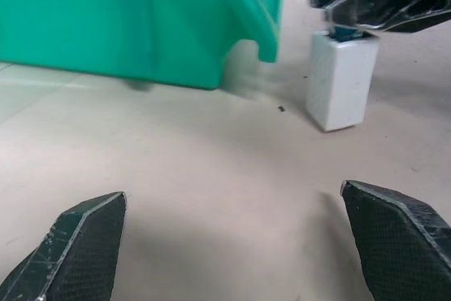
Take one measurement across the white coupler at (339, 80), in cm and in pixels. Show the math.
Actual span ≈ 2.5 cm
Endpoints: (307, 76), (369, 84)
Span in pixels = sqrt((369 - 307)^2 + (84 - 76)^2) = 63 px
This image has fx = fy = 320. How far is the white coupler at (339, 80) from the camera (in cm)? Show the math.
Distance from the camera = focal length * actual span / span in pixels = 320 * 2.5 / 63 = 12.7 cm
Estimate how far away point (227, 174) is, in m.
0.120
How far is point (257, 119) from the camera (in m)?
0.145
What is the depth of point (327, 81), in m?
0.126
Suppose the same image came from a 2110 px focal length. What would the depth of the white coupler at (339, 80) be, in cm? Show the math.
Distance from the camera = focal length * actual span / span in pixels = 2110 * 2.5 / 63 = 83.7 cm
